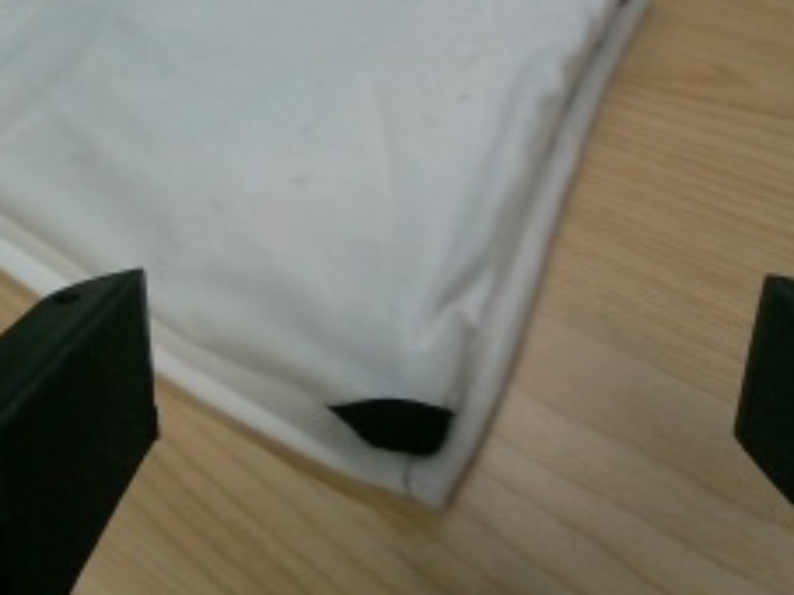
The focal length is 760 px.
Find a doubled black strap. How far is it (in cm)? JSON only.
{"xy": [400, 425], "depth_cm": 14.5}
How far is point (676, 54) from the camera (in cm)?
21.3
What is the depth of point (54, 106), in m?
0.220
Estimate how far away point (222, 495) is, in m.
0.152
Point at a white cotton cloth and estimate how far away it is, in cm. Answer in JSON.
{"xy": [215, 68], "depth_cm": 22.2}
